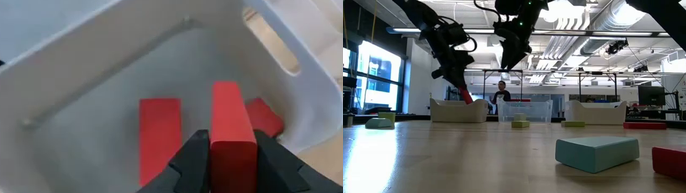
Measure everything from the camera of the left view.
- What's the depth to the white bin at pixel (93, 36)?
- 172 mm.
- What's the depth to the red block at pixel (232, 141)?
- 83 mm.
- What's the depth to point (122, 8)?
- 166 mm.
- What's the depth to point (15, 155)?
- 196 mm.
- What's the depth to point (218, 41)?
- 230 mm.
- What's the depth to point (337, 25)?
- 188 mm.
